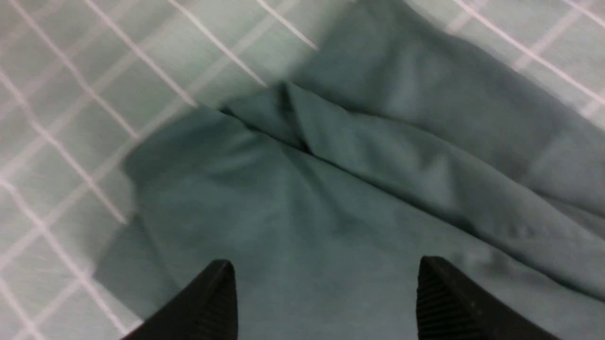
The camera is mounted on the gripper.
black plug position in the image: not in frame
